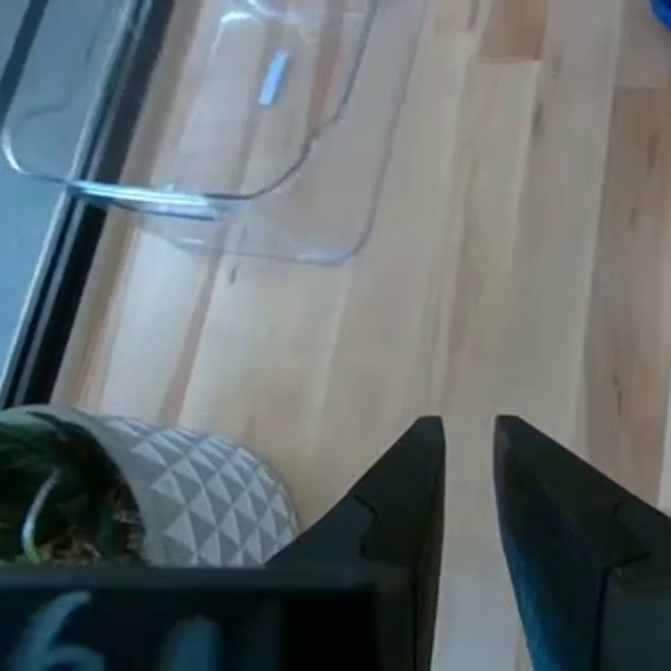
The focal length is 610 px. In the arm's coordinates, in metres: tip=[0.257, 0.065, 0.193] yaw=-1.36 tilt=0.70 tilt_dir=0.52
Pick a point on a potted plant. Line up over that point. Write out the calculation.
Potted plant: at (155, 504)
Spot straight below the gripper: (545, 502)
Gap right in the picture ≈ -0.129 m
Gap up in the picture ≈ -0.004 m
Picture right, in the arm's axes = (cos(yaw), sin(yaw)) = (cos(-1.36), sin(-1.36)) = (0.209, -0.978)
Picture up, in the arm's axes = (-sin(yaw), cos(yaw)) = (0.978, 0.209)
Move = gap right × picture right + gap up × picture up = -0.129 × (0.209, -0.978) + (-0.004) × (0.978, 0.209) = (-0.031, 0.125) m
New position = tip + move = (0.257, 0.065) + (-0.031, 0.125) = (0.226, 0.190) m
Distance to move = √((-0.031)² + 0.125²) = 0.129 m
Already lined up (within 0.02 m)? 0.129 ≥ 0.02, so no
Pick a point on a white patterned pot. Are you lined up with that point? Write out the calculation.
White patterned pot: at (213, 496)
Spot straight below the gripper: (545, 502)
Gap right in the picture ≈ -0.129 m
Gap up in the picture ≈ 0.000 m
Picture right, in the arm's axes = (cos(yaw), sin(yaw)) = (cos(-1.36), sin(-1.36)) = (0.209, -0.978)
Picture up, in the arm's axes = (-sin(yaw), cos(yaw)) = (0.978, 0.209)
Move = gap right × picture right + gap up × picture up = -0.129 × (0.209, -0.978) + 0.000 × (0.978, 0.209) = (-0.027, 0.126) m
New position = tip + move = (0.257, 0.065) + (-0.027, 0.126) = (0.230, 0.191) m
Distance to move = √((-0.027)² + 0.126²) = 0.129 m
Lined up (within 0.02 m)? 0.129 ≥ 0.02, so no
